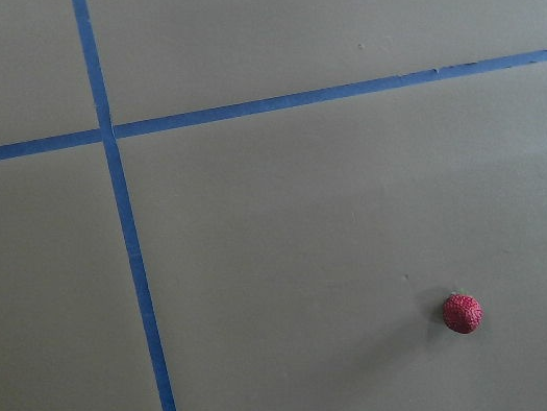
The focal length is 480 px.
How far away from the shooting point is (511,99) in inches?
15.82

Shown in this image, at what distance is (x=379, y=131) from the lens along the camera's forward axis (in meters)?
0.389

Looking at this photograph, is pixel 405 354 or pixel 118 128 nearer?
pixel 118 128

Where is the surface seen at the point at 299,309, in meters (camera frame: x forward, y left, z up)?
(0.385, -0.021, -0.082)

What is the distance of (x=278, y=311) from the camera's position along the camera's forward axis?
1.257 feet

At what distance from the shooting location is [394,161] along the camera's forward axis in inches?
15.40

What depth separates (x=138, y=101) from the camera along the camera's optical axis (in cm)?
36.7

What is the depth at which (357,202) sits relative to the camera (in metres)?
0.389

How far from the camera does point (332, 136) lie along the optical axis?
385mm

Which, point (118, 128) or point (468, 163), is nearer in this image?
point (118, 128)

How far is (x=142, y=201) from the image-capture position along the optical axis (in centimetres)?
36.9

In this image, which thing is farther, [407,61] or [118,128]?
[407,61]

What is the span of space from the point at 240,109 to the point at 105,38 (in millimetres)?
111

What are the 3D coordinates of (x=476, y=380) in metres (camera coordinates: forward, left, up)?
(0.404, -0.171, -0.147)

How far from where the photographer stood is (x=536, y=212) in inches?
16.01

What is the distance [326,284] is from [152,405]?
161mm

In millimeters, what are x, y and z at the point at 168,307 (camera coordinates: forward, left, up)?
(373, 80, -77)

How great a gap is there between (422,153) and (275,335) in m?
0.189

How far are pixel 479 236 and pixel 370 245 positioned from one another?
0.313 ft

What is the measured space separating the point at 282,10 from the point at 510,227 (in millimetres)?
260

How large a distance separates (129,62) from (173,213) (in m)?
0.118
